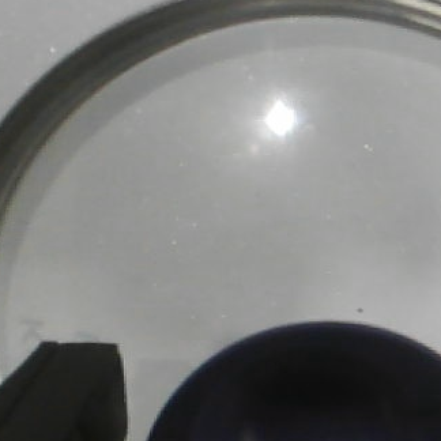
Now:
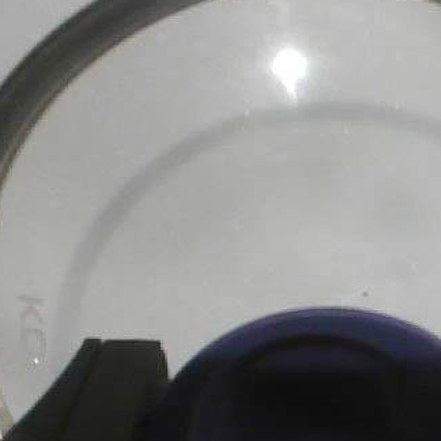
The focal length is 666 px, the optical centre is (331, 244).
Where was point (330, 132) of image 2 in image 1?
[343, 38]
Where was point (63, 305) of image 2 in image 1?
[3, 266]
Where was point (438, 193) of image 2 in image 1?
out of view
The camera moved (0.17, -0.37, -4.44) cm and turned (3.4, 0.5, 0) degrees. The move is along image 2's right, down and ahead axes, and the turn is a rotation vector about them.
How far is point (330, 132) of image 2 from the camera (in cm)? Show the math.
Match in image 1: (343, 38)
Lens distortion: small
With the camera's turn undone = (343, 38) rotated by (-3.4, -0.5, 0) degrees = (337, 81)
Shift in y = 81 - 132 = -51 px
Pixels from centre = 81 - 244 = -163 px
Depth = (focal length × move down - pixels from centre × move ahead) / shift = (666 × (-0.37) - (-163) × (-4.44)) / (-51) = (-246.42 - 723.72) / (-51) = -970.14 / (-51) = 19.0 cm
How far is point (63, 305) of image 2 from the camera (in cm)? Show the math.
Match in image 1: (3, 266)
Lens distortion: small
With the camera's turn undone = (3, 266) rotated by (-3.4, -0.5, 0) degrees = (-5, 306)
Shift in x = -5 - 63 = -68 px
Pixels from centre = -5 - 331 = -336 px
Depth = (focal length × move right - pixels from centre × move ahead) / shift = (666 × 0.17 - (-336) × (-4.44)) / (-68) = (113.22 - 1491.84) / (-68) = -1378.62 / (-68) = 20.3 cm
